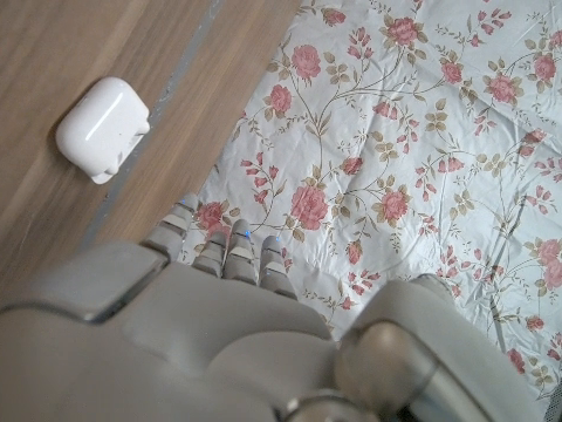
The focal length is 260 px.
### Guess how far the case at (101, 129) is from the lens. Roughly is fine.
~16 centimeters.

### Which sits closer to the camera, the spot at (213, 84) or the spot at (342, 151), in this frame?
The spot at (213, 84).

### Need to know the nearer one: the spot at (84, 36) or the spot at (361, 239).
The spot at (84, 36).

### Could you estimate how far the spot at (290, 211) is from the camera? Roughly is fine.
~54 centimeters.

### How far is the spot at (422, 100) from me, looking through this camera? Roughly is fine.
~57 centimeters.

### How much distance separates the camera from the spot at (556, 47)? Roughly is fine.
~59 centimeters.

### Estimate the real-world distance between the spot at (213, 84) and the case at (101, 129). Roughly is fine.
~20 centimeters.

